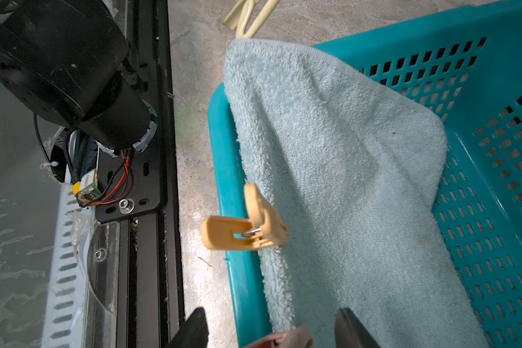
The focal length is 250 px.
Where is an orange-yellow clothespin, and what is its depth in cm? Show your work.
Location: (258, 232)
Opposite edges: (220, 250), (273, 207)
Size in the image = √((273 − 220)² + (250 − 207)²) = 68 px
Real size ≈ 3.0 cm
Distance = focal length × real size ÷ size in the image = 250 × 3.0 ÷ 68 = 11.0 cm
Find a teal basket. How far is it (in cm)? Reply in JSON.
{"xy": [494, 64], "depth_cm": 20.1}
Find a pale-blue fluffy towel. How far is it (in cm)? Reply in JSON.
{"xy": [344, 148], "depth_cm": 17.3}
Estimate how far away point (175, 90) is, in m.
0.313
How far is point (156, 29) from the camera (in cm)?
35.8
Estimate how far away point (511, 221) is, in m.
0.216
